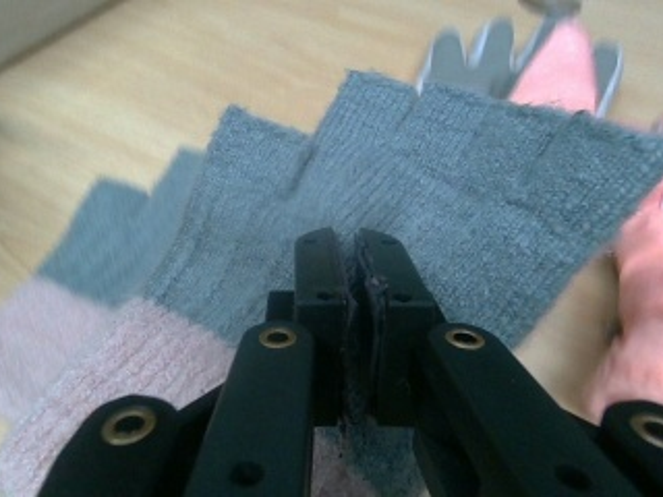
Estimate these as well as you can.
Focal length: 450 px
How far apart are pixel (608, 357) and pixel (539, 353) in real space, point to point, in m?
Around 0.034m, point to point.

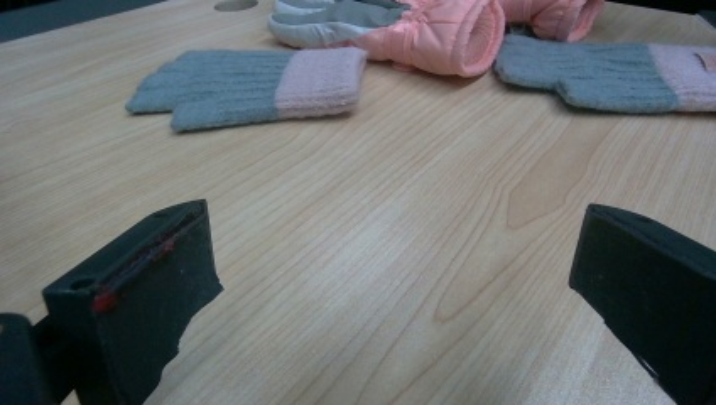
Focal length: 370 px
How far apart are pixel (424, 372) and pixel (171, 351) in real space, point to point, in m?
Around 0.079m, point to point.

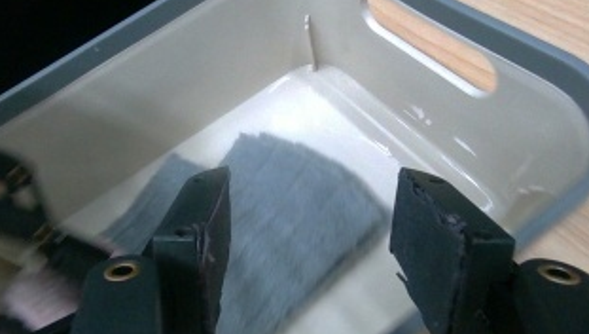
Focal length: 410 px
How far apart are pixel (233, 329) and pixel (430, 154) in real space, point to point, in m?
Around 0.140m, point to point.

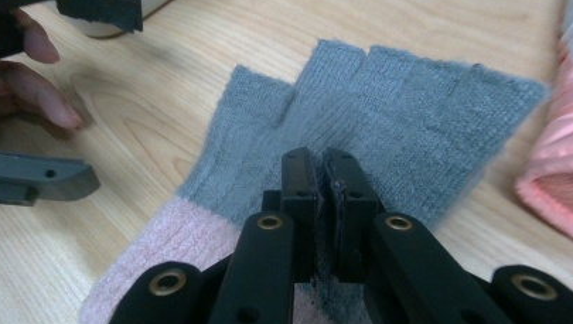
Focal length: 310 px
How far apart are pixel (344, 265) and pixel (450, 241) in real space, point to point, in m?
Around 0.092m, point to point.

